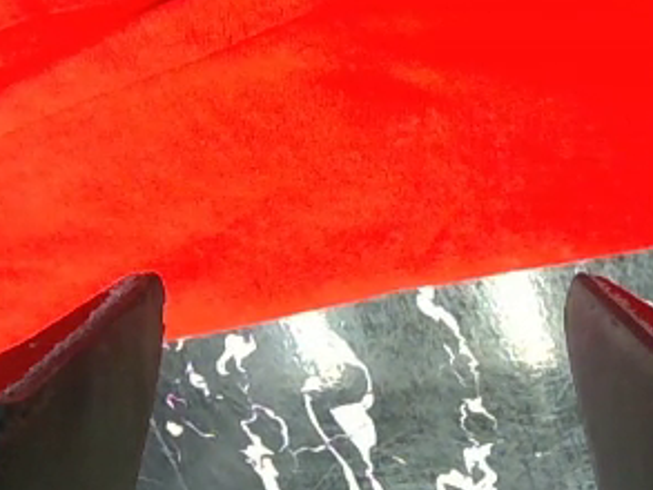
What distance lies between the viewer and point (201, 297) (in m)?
0.296

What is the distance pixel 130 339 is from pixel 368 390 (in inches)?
6.54

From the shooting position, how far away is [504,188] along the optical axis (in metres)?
0.229

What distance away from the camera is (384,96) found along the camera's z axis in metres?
0.233

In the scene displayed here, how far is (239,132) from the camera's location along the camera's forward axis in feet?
0.857

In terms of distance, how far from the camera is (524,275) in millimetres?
245

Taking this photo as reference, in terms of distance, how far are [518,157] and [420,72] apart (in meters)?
0.034

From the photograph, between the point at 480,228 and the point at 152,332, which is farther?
the point at 480,228

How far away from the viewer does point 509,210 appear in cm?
23.1

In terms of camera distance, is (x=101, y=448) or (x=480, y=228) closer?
(x=101, y=448)

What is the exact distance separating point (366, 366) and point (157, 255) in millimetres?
79

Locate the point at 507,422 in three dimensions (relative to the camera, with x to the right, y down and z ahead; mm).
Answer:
(56, 54, 272)

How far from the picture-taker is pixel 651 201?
8.15 inches

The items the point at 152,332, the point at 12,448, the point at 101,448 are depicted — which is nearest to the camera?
the point at 12,448

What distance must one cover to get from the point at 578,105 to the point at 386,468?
0.151 metres

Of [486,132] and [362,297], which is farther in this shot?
[362,297]

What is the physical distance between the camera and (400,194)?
24.4 centimetres

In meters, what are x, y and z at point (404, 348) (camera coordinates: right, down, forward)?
(0.025, 0.032, 0.275)

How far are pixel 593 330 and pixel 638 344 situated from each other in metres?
0.022

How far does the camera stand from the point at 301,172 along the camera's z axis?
10.15 inches

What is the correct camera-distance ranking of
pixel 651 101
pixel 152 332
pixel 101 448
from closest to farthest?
pixel 101 448 < pixel 152 332 < pixel 651 101

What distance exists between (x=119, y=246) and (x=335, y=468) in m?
0.108

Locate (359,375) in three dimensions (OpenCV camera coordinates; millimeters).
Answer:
(11, 42, 288)
